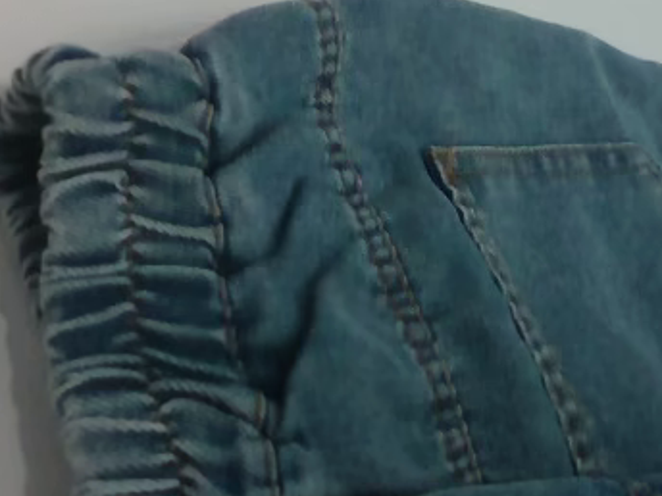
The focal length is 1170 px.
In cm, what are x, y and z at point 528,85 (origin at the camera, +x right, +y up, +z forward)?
(6.0, 5.0, 36.1)

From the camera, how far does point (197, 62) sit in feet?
0.906

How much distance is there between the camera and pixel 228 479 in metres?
0.228

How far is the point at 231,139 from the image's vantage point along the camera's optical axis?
27.5cm

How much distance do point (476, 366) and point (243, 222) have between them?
69mm

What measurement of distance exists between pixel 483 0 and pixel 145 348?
8.59 inches

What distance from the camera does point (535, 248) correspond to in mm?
328

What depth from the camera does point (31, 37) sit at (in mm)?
276

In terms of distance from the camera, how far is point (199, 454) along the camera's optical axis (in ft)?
0.745

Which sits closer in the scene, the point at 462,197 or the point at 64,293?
the point at 64,293

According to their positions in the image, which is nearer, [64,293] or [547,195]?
[64,293]

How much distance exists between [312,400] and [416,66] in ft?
0.383

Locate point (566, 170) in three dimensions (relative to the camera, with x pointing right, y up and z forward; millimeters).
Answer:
(71, 24, 356)

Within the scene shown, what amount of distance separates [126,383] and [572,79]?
0.206 meters

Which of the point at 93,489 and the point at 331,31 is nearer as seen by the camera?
the point at 93,489

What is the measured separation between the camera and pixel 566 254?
0.335 meters

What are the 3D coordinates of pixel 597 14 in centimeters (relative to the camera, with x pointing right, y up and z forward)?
(10.0, 8.8, 44.8)

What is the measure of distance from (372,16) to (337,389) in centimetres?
11.5

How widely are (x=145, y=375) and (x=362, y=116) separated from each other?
4.21 inches

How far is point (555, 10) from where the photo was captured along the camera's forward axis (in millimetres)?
431

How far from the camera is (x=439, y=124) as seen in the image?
0.327 meters
